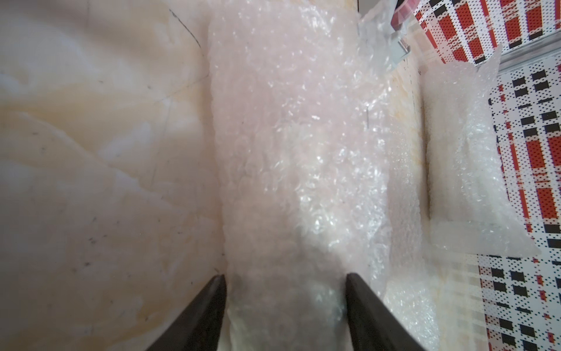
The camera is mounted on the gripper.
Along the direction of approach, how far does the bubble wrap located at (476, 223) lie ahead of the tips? The bubble wrap located at (476, 223) lies ahead of the gripper tips, along the gripper axis, by 148 millimeters.
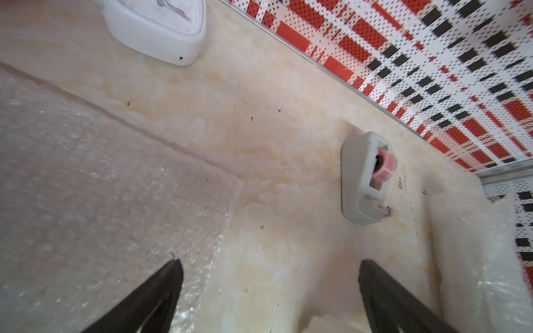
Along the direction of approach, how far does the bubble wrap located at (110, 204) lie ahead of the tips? The bubble wrap located at (110, 204) lies ahead of the gripper tips, along the gripper axis, by 58 millimeters.
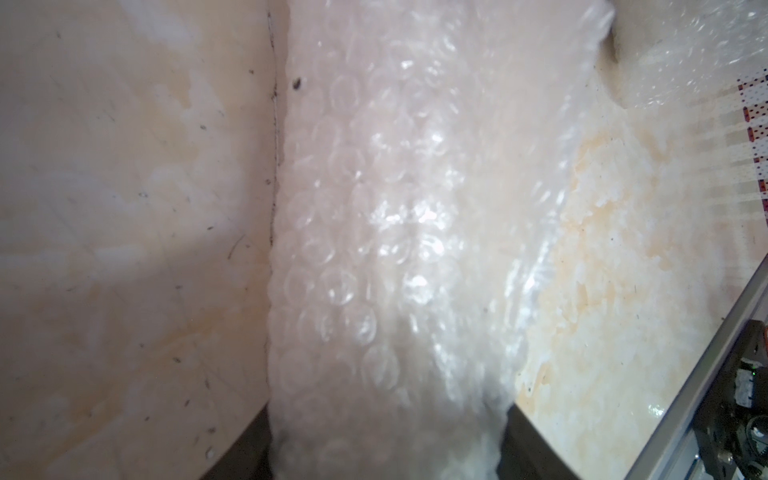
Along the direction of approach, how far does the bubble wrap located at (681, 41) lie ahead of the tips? The bubble wrap located at (681, 41) lies ahead of the gripper tips, along the gripper axis, by 165 millimeters.
